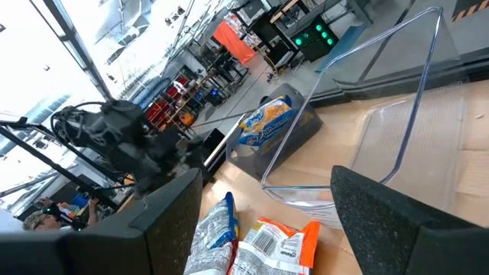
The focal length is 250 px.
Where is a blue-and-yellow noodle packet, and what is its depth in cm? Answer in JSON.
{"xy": [262, 124], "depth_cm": 50.3}
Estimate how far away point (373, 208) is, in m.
0.07
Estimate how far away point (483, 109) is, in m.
0.25
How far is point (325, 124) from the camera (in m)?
0.47
